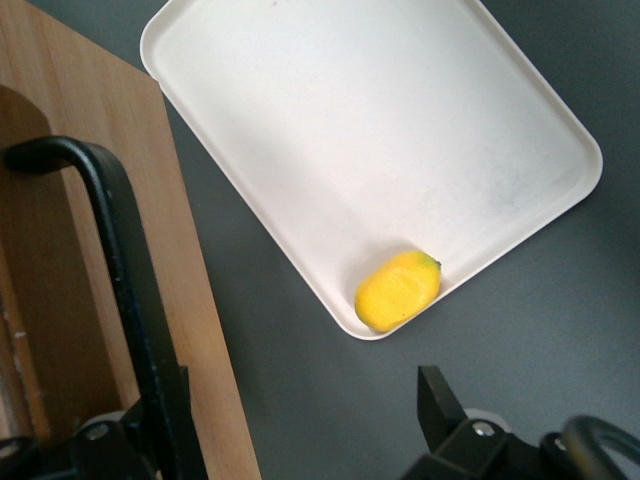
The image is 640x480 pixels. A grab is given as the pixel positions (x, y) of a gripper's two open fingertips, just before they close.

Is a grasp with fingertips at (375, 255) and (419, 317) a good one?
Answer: Yes

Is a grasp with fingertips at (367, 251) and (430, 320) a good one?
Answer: Yes

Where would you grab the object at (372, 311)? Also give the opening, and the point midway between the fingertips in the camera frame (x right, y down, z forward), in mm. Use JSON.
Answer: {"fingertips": [[373, 255], [422, 318]], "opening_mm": 72, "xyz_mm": [66, 42, 349]}

